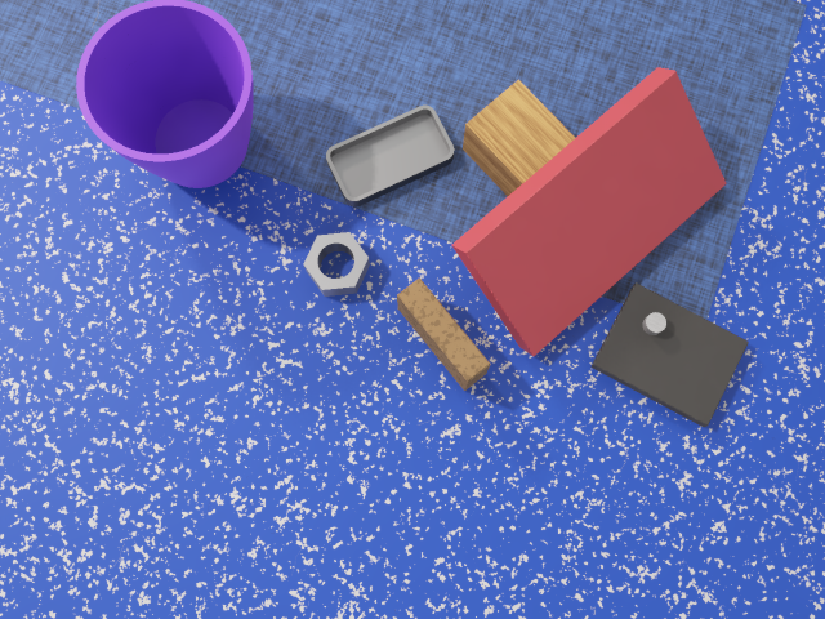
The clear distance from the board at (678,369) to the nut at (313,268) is 5.5 inches.
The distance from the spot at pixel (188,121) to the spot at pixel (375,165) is 4.5 inches.
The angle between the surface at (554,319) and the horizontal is 41 deg.
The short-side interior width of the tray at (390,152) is 1.3 inches.
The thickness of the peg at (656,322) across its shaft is 0.4 inches.
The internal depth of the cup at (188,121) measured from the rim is 3.3 inches.
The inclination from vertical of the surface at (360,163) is 90 deg.
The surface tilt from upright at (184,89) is 13 deg.
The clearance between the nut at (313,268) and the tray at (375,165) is 0.8 inches.
